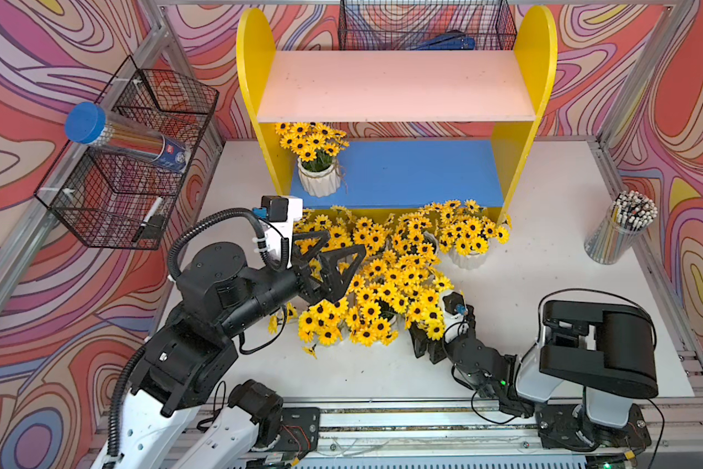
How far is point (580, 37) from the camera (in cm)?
102.4
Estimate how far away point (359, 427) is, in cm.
76.1
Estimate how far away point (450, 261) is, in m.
0.97
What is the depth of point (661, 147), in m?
1.00
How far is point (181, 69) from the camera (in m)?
1.03
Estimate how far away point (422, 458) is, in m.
0.73
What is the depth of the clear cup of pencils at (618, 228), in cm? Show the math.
Physical size ≈ 20.9 cm
Opposite edges: (589, 262), (646, 194)
Size in pixels = √((646 - 589)² + (262 - 194)²) = 89 px
Focal length ≈ 400 px
Distance = focal length · physical size / size in pixels = 400 · 20.9 / 89 = 93.9 cm
